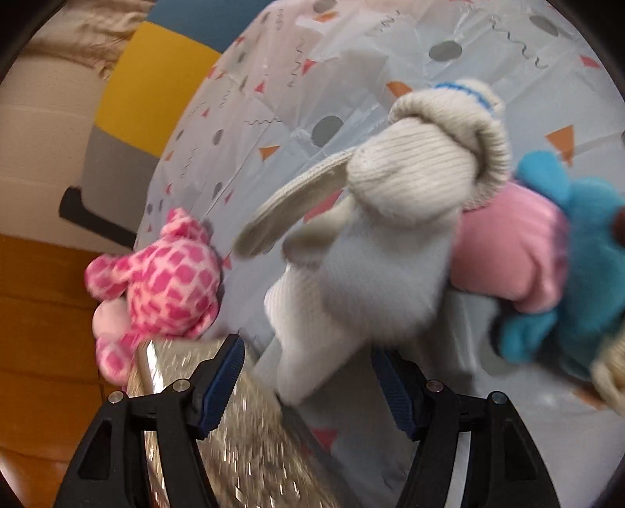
* **viewer distance to point (207, 464):** 8.3 cm.
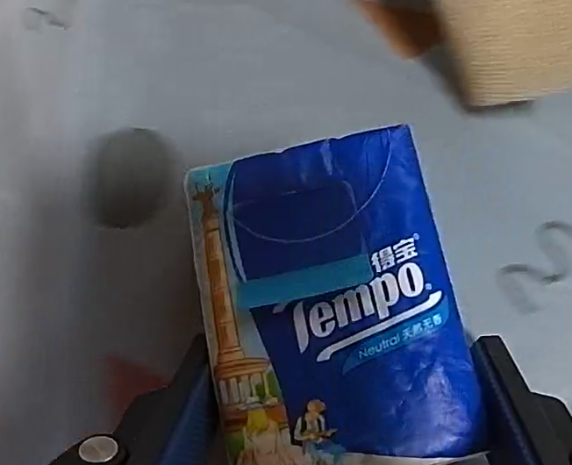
* **viewer distance to point (559, 308):** 12.5 cm.
